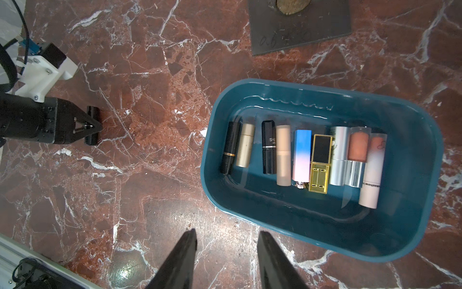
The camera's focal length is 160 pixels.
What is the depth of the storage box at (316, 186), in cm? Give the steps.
Real size ≈ 16.5 cm
Endpoints: (305, 241), (336, 89)
Apparent size = √((336 - 305)² + (241 - 89)²) = 155 px
Depth = focal length · real size / apparent size = 160 · 16.5 / 155 = 17.0 cm
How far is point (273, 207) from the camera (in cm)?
24.3
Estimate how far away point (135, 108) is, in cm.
32.5
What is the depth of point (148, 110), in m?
0.32
